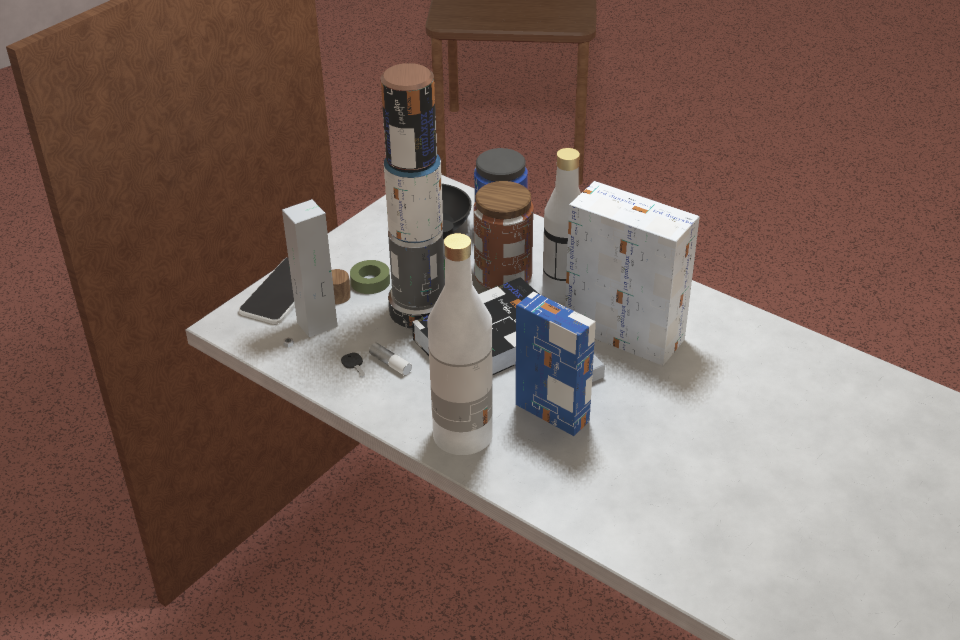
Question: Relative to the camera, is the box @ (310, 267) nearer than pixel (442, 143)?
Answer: Yes

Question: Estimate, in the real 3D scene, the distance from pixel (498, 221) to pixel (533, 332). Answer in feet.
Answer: 0.8

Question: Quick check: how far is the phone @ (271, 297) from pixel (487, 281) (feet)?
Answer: 1.0

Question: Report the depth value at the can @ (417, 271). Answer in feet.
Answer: 5.6

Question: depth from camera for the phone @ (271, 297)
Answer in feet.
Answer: 5.9

